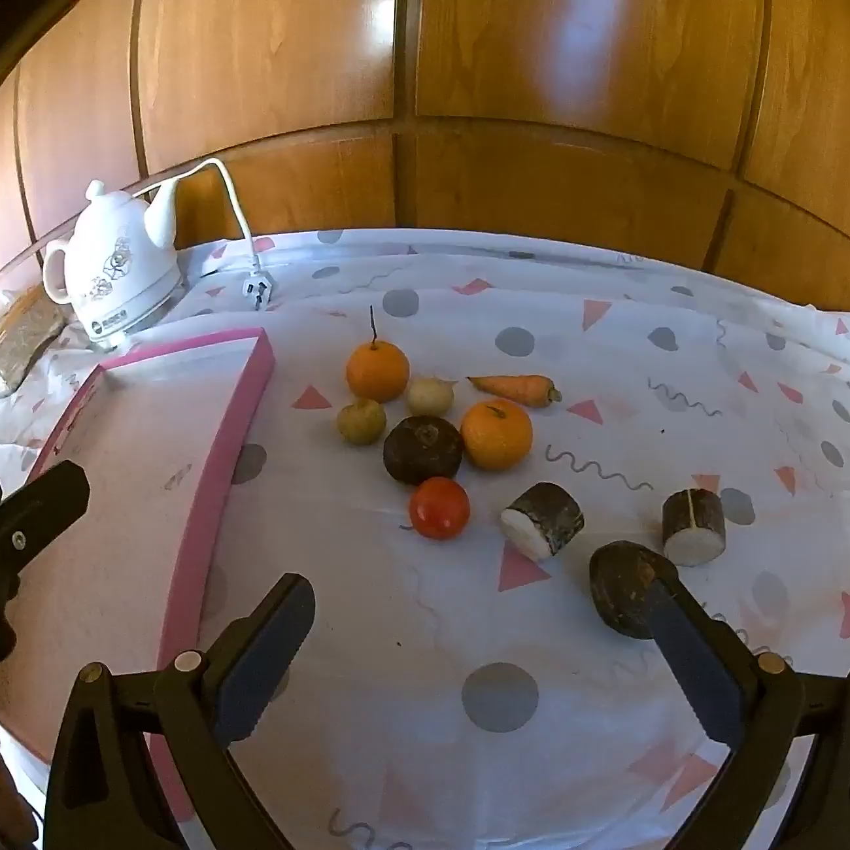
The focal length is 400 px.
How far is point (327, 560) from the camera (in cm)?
17.6
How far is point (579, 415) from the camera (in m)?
0.26
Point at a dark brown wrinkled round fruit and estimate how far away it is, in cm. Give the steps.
Location: (423, 446)
Endpoints: (383, 457), (462, 440)
Span in the image = √((462 - 383)² + (457 - 440)²) = 81 px
Actual span ≈ 4.2 cm
Distance = focal length · actual span / span in the image = 400 · 4.2 / 81 = 20.7 cm
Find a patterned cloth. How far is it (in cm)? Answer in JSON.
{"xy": [459, 697], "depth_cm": 14.0}
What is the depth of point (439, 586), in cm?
17.4
